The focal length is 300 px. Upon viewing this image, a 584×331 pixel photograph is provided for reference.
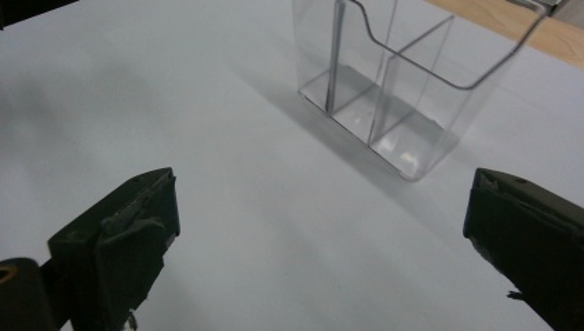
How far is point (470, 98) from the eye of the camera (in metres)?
0.141

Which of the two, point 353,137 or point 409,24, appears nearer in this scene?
point 409,24

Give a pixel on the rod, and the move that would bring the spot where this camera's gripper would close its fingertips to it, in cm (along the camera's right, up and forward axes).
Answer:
(332, 62), offset (1.9, 7.5, 8.8)

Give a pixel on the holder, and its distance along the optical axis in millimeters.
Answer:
(400,88), 165 millimeters

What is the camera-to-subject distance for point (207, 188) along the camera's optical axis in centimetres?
21.6

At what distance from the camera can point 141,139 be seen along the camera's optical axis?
24.4 cm

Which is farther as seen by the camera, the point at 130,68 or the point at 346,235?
the point at 130,68

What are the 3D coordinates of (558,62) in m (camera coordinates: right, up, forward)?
(0.237, 0.091, 0.264)

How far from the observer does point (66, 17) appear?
353mm

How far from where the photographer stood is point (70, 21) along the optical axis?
1.142 feet

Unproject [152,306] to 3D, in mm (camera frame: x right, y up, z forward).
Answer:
(-82, -83, 174)

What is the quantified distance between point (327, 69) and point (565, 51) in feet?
0.893

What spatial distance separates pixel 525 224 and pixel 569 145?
210 mm

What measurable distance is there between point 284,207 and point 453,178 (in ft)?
0.393

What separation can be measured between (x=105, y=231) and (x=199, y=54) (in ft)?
0.907

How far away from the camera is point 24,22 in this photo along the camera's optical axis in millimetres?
350

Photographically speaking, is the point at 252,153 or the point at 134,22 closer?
the point at 252,153

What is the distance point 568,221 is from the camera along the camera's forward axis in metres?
0.062

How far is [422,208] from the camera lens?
19.7 centimetres
